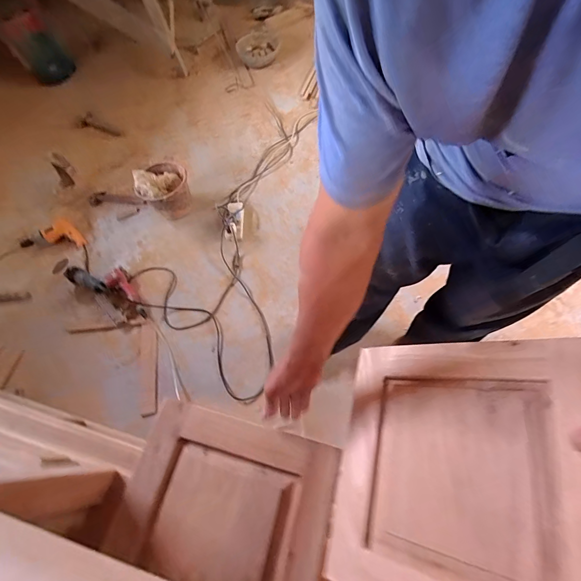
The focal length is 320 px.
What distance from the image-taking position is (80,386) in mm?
1199

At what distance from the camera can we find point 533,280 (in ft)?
1.54

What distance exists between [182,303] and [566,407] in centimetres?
125.3

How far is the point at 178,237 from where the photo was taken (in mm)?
1450

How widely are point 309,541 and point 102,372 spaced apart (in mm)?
1047

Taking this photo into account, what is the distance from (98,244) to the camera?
148.9cm

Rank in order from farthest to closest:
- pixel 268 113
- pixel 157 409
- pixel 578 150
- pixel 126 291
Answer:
pixel 268 113 → pixel 126 291 → pixel 157 409 → pixel 578 150

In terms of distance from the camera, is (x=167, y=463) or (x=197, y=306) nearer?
(x=167, y=463)

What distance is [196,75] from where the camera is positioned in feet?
6.02

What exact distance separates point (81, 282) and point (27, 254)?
0.32 meters

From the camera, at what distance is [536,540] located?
332 mm

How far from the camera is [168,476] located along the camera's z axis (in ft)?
1.74

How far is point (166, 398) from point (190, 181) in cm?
101.5

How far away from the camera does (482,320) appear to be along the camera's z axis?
27.92 inches

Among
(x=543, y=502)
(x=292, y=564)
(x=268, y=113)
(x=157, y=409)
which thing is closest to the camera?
(x=543, y=502)

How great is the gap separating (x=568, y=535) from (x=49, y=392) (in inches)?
58.09

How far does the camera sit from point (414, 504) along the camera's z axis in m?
0.41

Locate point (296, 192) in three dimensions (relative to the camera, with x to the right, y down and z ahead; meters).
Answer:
(0.029, -0.495, 1.613)

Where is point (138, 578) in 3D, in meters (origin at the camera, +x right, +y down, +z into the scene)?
(-0.097, 0.183, 0.203)

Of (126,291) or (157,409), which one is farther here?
(126,291)

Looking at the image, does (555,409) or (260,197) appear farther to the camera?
(260,197)

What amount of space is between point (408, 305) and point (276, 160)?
0.97m

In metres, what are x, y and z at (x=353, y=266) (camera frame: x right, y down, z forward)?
(0.077, -0.029, 0.388)
